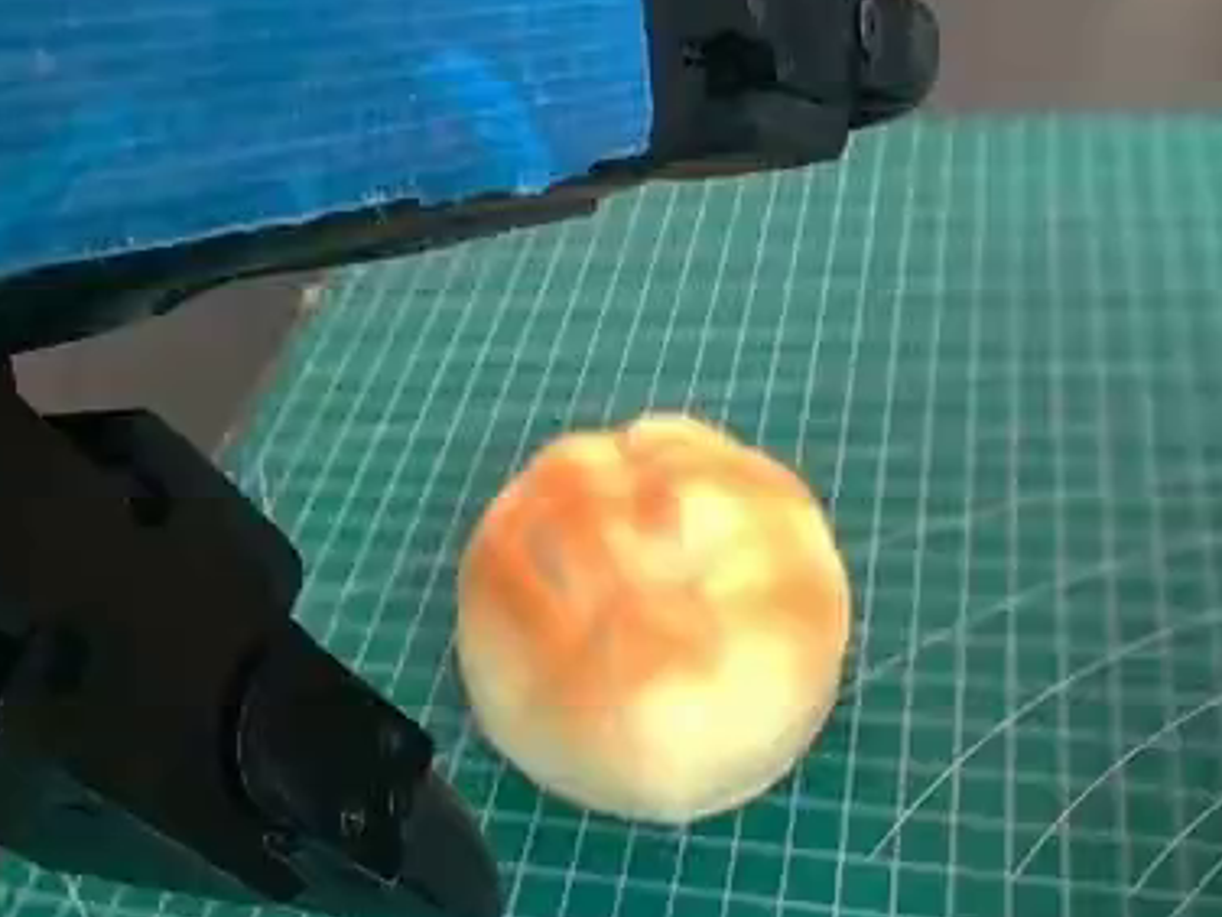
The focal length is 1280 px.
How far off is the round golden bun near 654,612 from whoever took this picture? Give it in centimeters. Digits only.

21.7

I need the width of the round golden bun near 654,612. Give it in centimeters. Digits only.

7.2

